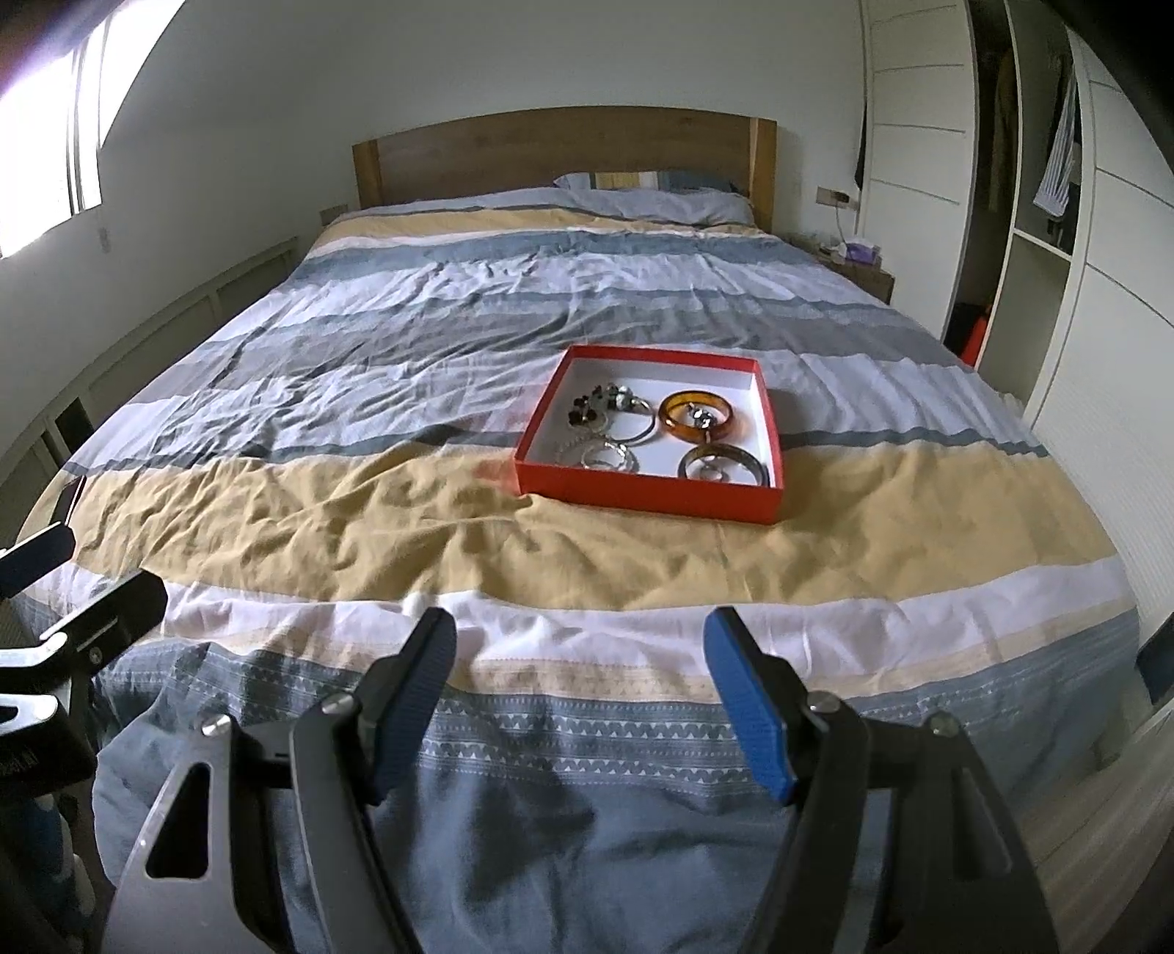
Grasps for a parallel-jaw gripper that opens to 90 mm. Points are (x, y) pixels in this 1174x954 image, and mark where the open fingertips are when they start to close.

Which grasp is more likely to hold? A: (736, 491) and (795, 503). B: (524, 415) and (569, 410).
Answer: B

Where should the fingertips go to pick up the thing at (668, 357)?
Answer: [[740, 430], [790, 440]]

